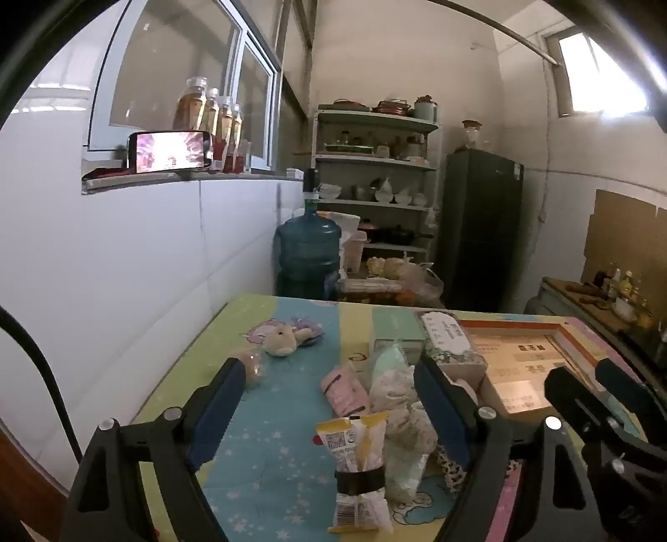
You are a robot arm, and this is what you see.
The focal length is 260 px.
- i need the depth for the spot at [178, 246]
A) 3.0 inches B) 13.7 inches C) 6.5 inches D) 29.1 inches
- B)
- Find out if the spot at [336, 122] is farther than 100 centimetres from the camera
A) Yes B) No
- A)
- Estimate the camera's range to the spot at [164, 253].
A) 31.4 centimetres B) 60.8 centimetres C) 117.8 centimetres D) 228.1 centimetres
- A)
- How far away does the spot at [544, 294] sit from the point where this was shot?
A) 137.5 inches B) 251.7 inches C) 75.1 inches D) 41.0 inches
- D)
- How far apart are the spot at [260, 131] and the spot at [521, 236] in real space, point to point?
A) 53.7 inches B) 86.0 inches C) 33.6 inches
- B)
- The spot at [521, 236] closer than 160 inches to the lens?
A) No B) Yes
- B)
